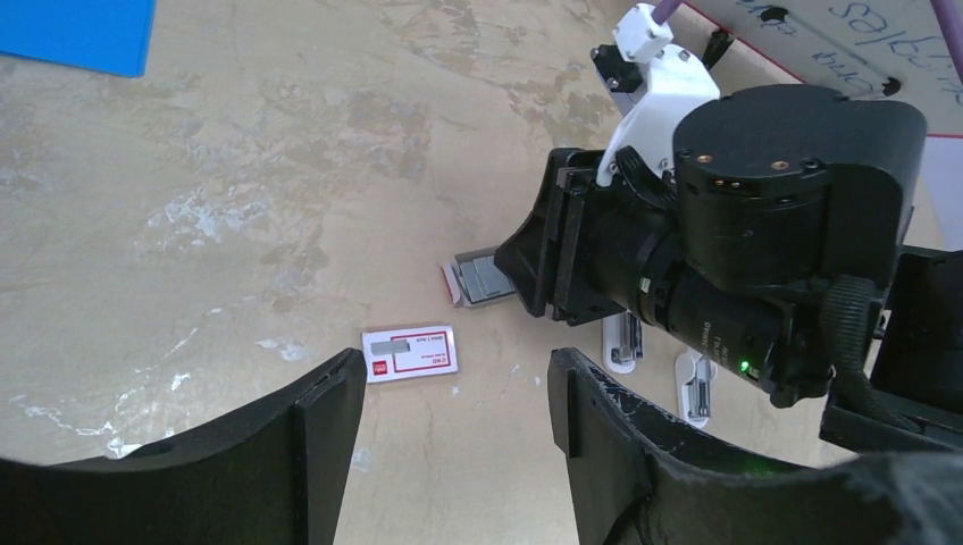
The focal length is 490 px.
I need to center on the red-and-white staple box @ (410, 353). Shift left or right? left
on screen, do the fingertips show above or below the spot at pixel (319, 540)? above
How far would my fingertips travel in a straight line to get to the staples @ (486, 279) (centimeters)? 26 cm
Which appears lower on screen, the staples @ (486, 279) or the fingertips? the fingertips
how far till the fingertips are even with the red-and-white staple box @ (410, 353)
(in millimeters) 121 mm
